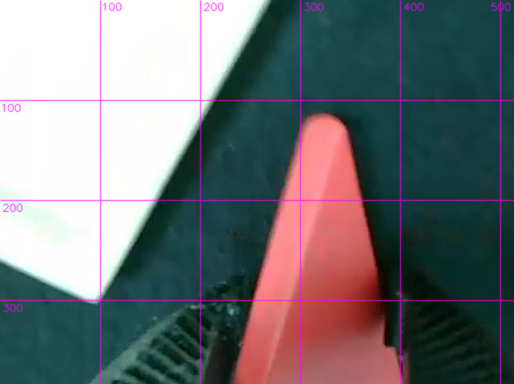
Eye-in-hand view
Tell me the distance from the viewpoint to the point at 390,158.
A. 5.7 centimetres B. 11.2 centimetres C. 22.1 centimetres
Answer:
B
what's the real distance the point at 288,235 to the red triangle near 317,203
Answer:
0.9 centimetres
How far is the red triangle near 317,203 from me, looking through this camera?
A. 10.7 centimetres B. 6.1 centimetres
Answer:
A
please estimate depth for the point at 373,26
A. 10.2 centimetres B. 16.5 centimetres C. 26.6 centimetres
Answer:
A
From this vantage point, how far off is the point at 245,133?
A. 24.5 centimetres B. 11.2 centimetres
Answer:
B
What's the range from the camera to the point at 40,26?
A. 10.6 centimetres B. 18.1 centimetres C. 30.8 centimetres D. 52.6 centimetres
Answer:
A
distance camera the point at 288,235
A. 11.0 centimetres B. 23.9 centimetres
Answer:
A
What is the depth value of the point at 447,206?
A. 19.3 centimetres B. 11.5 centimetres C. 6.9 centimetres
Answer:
B
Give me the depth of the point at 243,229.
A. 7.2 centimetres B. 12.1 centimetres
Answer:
B
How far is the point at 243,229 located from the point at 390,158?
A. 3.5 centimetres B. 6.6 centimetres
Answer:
A
